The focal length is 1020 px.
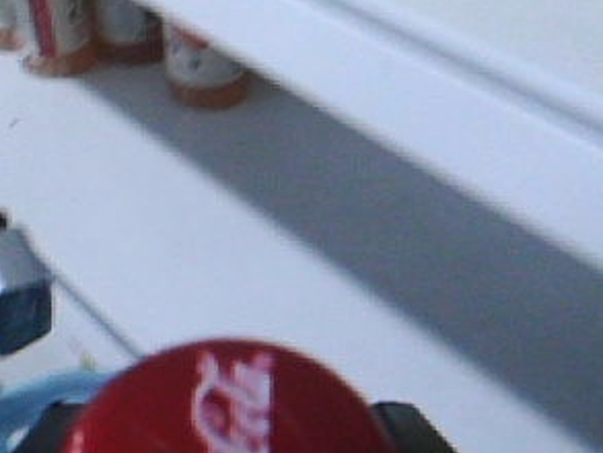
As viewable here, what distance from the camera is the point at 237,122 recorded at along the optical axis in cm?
78.5

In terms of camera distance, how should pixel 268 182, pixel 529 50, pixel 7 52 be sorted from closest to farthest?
1. pixel 529 50
2. pixel 268 182
3. pixel 7 52

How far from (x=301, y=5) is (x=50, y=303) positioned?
0.135 m

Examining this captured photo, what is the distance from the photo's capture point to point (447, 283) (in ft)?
2.176

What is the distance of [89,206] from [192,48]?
14.3 centimetres

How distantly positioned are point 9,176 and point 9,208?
0.138ft

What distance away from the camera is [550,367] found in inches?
23.90

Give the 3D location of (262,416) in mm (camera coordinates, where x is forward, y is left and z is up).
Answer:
(93, 4, -17)

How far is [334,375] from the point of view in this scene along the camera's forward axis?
101mm

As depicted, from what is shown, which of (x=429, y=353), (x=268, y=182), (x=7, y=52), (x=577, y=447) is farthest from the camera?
(x=7, y=52)

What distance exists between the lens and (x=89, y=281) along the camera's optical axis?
2.136 feet

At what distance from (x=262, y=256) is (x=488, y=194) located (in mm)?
412

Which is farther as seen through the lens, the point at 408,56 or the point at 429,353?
the point at 429,353

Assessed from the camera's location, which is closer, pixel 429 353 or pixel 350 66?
pixel 350 66

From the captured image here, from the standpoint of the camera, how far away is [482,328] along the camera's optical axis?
63.1 centimetres

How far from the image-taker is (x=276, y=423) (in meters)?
0.092

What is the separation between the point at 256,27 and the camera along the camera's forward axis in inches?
12.88

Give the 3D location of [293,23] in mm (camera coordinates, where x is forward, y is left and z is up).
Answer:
(320, 3, 64)

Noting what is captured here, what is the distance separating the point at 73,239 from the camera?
26.68 inches

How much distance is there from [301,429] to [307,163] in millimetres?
679

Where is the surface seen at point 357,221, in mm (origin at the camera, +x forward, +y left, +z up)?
(715, -39, 3)

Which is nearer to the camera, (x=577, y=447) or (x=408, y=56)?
(x=408, y=56)

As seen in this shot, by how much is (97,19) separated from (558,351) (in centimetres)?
42.7
